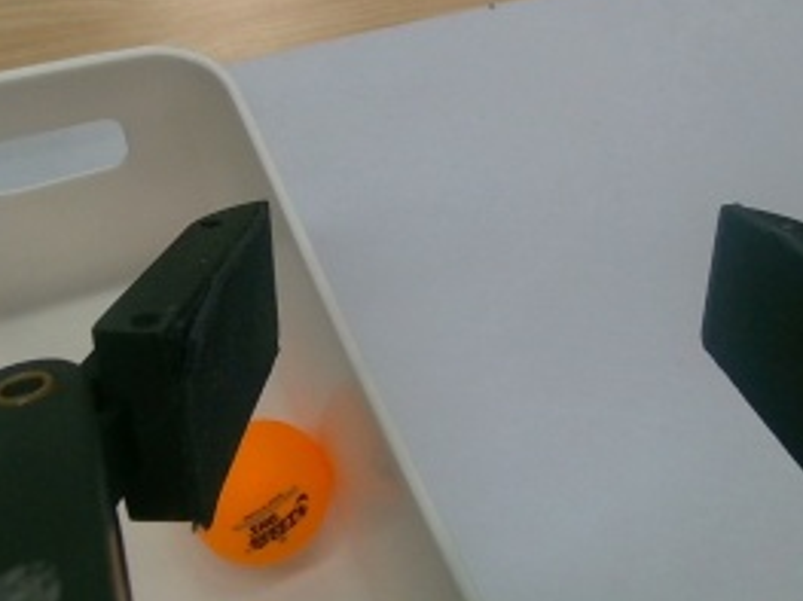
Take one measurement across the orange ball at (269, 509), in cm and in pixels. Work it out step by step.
Physical span ~ 4.3 cm
Endpoints: (243, 566), (307, 431)
Span in pixels = sqrt((307 - 243)**2 + (566 - 431)**2) = 149 px
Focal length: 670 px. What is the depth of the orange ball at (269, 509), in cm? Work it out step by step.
Depth = focal length * physical span / span in pixels = 670 * 4.3 / 149 = 19.3 cm
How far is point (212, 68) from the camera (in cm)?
17.9
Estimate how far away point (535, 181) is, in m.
0.308
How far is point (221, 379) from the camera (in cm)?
7.8
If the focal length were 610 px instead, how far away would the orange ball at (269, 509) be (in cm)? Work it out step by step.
Depth = focal length * physical span / span in pixels = 610 * 4.3 / 149 = 17.6 cm
